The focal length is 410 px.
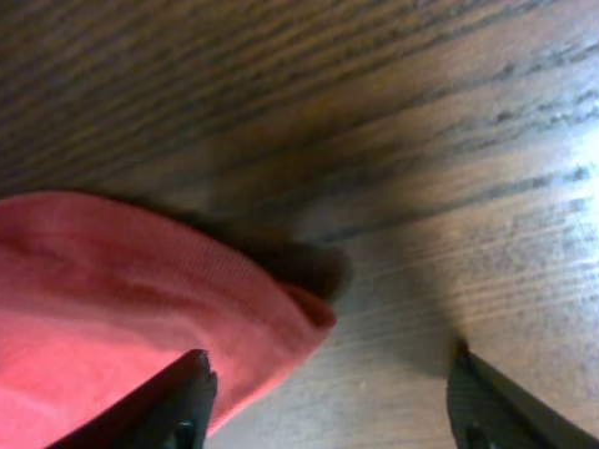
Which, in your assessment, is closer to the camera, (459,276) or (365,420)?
(459,276)

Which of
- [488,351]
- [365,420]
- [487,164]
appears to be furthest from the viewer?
[365,420]

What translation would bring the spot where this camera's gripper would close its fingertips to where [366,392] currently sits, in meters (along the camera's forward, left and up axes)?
(0.012, -0.011, -0.010)

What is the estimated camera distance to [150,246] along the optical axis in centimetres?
8.5

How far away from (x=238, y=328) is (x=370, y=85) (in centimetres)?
5.8

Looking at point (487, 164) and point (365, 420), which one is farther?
point (365, 420)

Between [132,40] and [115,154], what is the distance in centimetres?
2.2

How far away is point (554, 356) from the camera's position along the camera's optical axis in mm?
88

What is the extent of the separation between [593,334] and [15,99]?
0.405 feet

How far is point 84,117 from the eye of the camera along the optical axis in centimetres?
7.5

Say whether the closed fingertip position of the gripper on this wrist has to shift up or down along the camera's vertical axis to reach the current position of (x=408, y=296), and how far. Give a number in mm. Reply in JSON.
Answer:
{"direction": "up", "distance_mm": 19}

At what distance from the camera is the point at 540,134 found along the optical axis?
61 millimetres

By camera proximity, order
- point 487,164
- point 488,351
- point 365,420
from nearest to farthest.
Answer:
1. point 487,164
2. point 488,351
3. point 365,420

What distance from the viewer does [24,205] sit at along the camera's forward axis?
8.7 centimetres

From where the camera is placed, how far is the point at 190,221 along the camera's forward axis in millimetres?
85

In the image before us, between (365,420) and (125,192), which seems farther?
(365,420)

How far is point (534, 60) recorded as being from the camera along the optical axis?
56 millimetres

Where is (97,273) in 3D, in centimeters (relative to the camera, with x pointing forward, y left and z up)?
(8.9, 4.3, -1.1)

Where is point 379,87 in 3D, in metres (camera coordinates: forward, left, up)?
(0.062, -0.013, 0.021)

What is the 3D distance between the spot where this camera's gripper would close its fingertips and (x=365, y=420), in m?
0.032

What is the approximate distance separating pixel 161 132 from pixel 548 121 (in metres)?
0.065

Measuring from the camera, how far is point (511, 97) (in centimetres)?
5.9

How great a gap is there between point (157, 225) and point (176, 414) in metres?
0.036

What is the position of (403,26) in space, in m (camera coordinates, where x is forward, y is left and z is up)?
(0.057, -0.015, 0.028)

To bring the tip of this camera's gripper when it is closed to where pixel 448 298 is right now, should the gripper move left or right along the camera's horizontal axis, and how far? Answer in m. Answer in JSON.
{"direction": "right", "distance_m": 0.025}

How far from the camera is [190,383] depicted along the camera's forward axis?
0.083 meters
